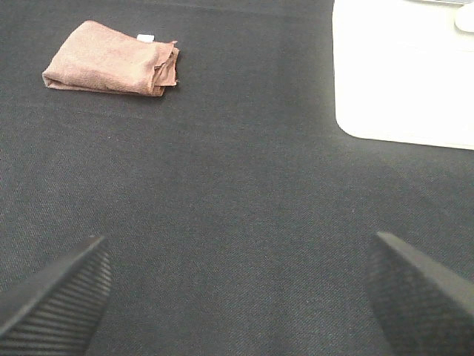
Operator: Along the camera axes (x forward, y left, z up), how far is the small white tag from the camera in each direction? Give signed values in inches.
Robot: (23.9, 5.8, 8.1)
